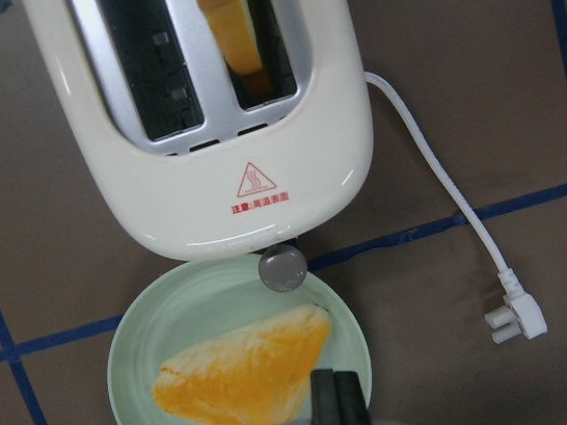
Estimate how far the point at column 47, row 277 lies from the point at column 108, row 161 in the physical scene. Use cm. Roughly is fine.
21 centimeters.

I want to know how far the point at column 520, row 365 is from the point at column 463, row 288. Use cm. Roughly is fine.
8 centimeters.

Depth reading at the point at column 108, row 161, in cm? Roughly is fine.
21 centimeters.

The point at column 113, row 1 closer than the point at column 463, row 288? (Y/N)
Y.

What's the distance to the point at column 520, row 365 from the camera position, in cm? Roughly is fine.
38 centimeters.

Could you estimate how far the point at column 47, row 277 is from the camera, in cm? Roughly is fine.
37 centimeters.

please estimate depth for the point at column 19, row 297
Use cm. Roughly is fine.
38 centimeters.

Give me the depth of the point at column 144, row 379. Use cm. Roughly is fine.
37 centimeters.

